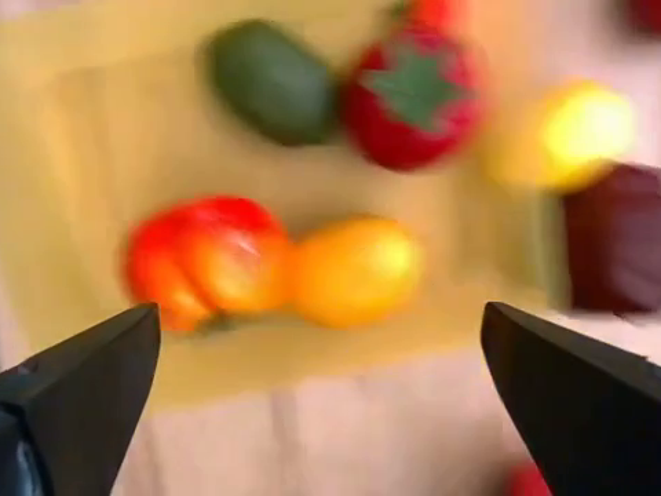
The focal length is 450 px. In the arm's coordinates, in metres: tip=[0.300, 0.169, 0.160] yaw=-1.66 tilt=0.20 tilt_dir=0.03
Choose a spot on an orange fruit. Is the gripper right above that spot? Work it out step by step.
Orange fruit: pixel (358, 269)
Going straight down, the gripper lands at: (308, 246)
Gap right in the picture ≈ 0.025 m
Gap up in the picture ≈ -0.009 m
Picture right, in the arm's axes = (cos(yaw), sin(yaw)) = (cos(-1.66), sin(-1.66)) = (-0.089, -0.996)
Picture up, in the arm's axes = (-sin(yaw), cos(yaw)) = (0.996, -0.089)
Move = gap right × picture right + gap up × picture up = 0.025 × (-0.089, -0.996) + (-0.009) × (0.996, -0.089) = (-0.011, -0.024) m
Goal = tip + move = (0.300, 0.169) + (-0.011, -0.024) = (0.289, 0.145) m
Length of the move = √((-0.011)² + (-0.024)²) = 0.026 m
Lined up (within 0.02 m)? 0.026 ≥ 0.02, so no
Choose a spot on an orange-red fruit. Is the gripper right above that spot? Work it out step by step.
Orange-red fruit: pixel (203, 262)
Going straight down, the gripper lands at: (308, 246)
Gap right in the picture ≈ -0.048 m
Gap up in the picture ≈ -0.002 m
Picture right, in the arm's axes = (cos(yaw), sin(yaw)) = (cos(-1.66), sin(-1.66)) = (-0.089, -0.996)
Picture up, in the arm's axes = (-sin(yaw), cos(yaw)) = (0.996, -0.089)
Move = gap right × picture right + gap up × picture up = -0.048 × (-0.089, -0.996) + (-0.002) × (0.996, -0.089) = (0.002, 0.048) m
Goal = tip + move = (0.300, 0.169) + (0.002, 0.048) = (0.302, 0.217) m
Length of the move = √(0.002² + 0.048²) = 0.048 m
Lined up (within 0.02 m)? 0.048 ≥ 0.02, so no
